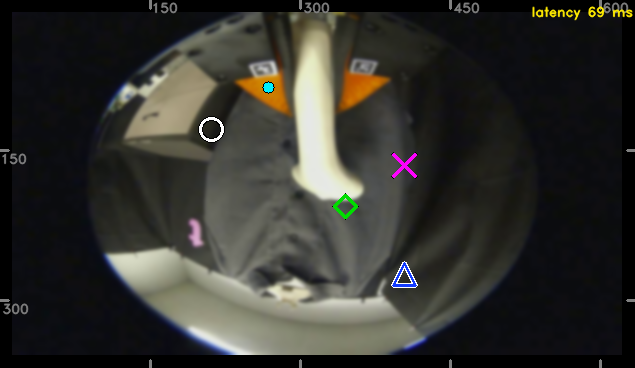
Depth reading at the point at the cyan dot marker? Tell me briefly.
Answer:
Looks like 0.089 metres.
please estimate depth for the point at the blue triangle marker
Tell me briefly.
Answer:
0.680 metres, roughly.
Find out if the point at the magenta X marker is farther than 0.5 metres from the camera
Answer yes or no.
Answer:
No.
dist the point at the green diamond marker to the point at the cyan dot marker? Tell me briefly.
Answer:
Around 0.247 metres, point to point.
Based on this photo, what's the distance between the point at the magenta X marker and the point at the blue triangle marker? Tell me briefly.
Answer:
About 0.955 metres apart.
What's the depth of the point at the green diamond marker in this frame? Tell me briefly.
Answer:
The camera is 0.277 metres from the point at the green diamond marker.
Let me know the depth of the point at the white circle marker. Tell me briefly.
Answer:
It's about 0.283 metres away.
